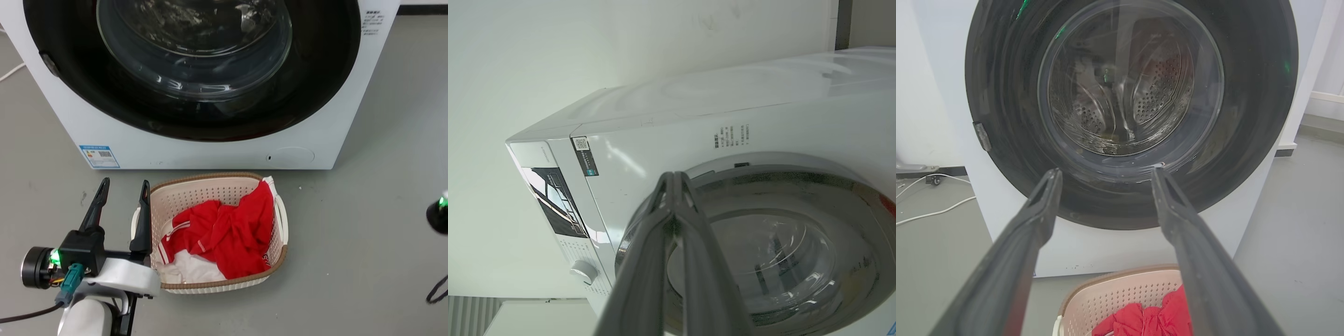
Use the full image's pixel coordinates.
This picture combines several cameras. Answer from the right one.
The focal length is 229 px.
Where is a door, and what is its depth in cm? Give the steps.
Position in the image: (1001, 94)
Endpoints: (972, 114), (1285, 114)
Span in the image = 1285 - 972 = 313 px
Real span: about 49.1 cm
Distance = focal length * real span / span in the image = 229 * 49.1 / 313 = 35.9 cm
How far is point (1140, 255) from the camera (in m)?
0.582
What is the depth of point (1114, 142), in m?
0.481
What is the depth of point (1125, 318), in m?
0.478
